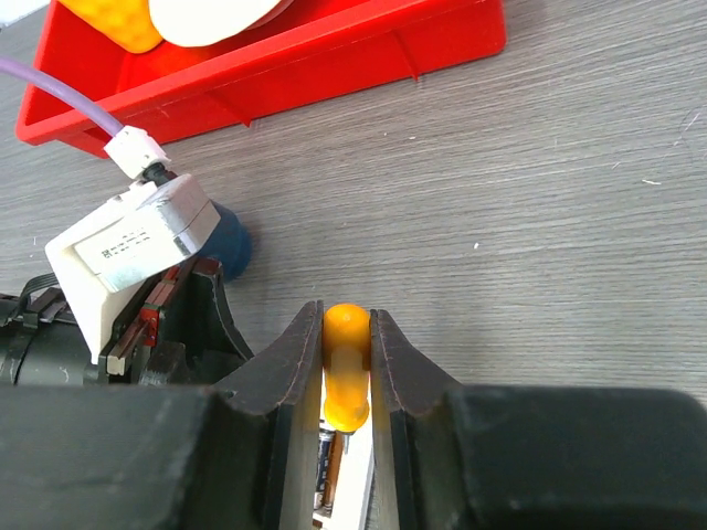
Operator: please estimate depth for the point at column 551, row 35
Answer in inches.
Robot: 10.6
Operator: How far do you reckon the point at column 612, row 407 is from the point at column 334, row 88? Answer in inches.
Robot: 12.6
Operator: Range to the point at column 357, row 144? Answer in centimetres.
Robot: 31.5
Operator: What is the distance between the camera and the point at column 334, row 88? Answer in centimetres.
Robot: 31.8
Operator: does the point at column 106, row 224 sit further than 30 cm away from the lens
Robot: No.
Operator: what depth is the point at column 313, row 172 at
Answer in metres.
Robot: 0.326
